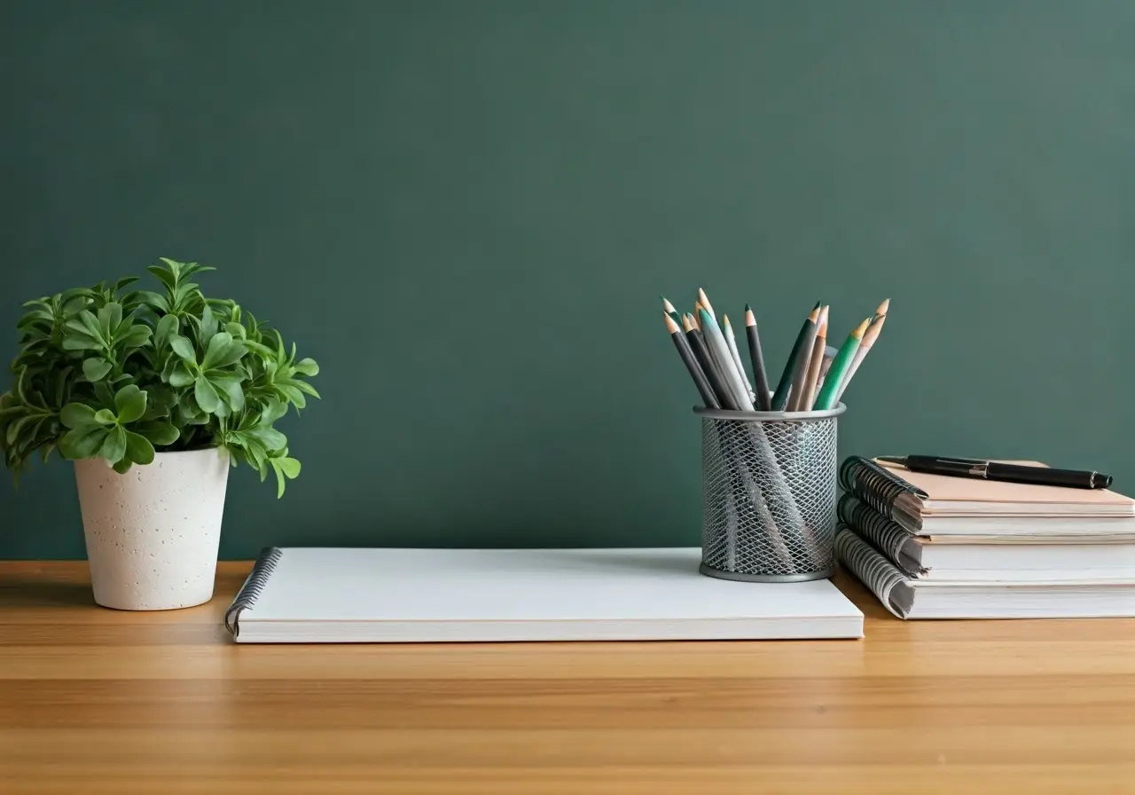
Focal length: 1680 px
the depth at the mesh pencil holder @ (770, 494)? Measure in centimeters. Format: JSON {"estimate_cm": 97.2}
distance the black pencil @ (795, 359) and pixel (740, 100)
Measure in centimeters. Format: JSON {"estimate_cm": 21.3}
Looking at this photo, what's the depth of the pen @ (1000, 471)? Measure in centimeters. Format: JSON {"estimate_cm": 99.0}
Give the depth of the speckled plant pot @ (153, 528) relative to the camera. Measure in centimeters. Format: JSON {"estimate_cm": 94.2}
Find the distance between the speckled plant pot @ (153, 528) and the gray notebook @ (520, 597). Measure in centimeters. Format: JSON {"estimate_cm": 20.9}
